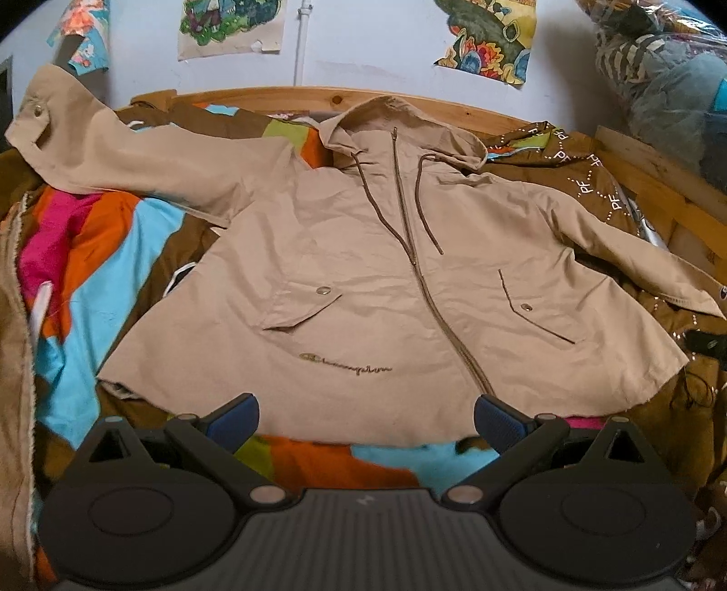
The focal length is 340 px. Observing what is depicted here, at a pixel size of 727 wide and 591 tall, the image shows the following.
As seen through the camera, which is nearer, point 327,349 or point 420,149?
point 327,349

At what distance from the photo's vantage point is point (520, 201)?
0.478 m

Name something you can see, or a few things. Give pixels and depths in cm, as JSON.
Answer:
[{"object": "bed", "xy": [91, 273], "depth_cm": 22.4}, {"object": "beige hooded jacket", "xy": [390, 282], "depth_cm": 35.6}]

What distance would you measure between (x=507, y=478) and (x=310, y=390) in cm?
18.2

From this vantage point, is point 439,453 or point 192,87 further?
point 192,87

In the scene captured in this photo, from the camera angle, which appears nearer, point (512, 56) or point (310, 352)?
point (310, 352)

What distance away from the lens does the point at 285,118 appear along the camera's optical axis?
59.7cm

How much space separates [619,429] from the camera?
0.071m

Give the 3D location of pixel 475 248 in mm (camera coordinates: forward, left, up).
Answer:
(469, -154, 93)

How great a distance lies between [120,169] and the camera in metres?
0.323

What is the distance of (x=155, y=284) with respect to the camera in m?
0.274

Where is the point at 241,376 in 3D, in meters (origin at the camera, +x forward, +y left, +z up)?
(0.217, 0.089, -0.044)

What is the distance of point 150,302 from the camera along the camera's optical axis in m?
0.261

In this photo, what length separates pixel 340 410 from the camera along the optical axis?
0.223 metres

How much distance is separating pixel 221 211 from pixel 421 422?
0.357m

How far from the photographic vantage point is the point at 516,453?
0.072 m

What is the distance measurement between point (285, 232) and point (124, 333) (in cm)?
22.5

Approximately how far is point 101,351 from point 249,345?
131 millimetres
